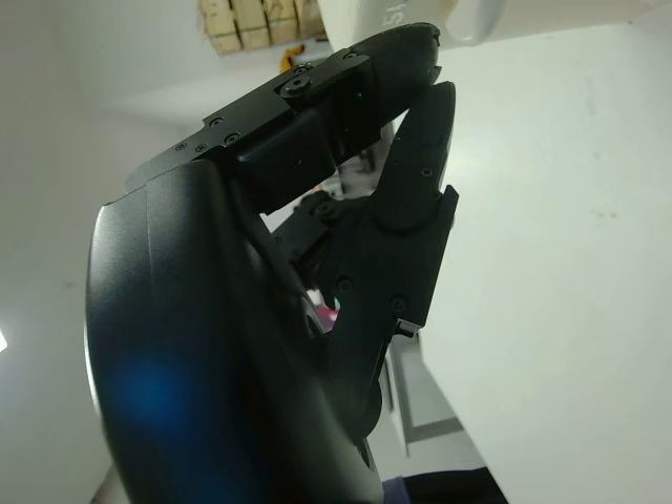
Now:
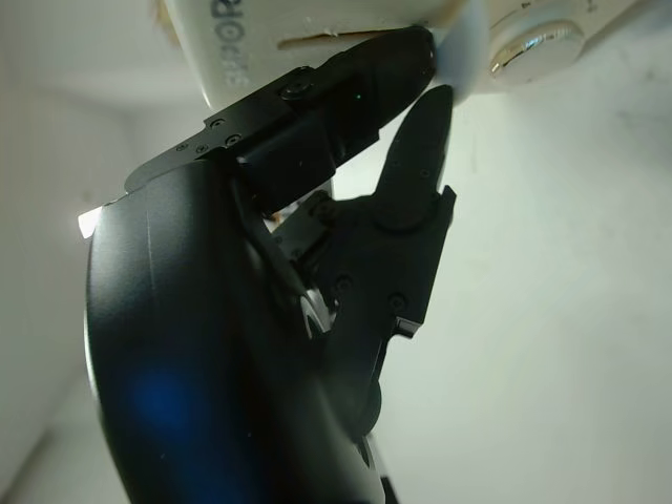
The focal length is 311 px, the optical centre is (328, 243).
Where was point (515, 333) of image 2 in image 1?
[670, 263]
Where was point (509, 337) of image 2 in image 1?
[662, 269]
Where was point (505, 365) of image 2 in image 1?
[653, 301]
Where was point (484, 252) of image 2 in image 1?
[636, 178]
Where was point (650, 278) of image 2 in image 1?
out of view
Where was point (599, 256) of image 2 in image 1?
out of view
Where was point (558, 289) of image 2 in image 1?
out of view
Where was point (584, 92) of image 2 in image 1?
out of view
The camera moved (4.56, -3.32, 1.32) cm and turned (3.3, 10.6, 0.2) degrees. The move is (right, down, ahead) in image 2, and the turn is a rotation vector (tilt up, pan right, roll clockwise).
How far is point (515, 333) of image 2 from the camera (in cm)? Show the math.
In image 1: (670, 263)
Lens distortion: too large to triangulate
Depth by eye ≈ 19.1 cm
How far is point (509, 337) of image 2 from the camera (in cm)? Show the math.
In image 1: (662, 269)
Lens distortion: too large to triangulate
Depth by eye ≈ 19.5 cm
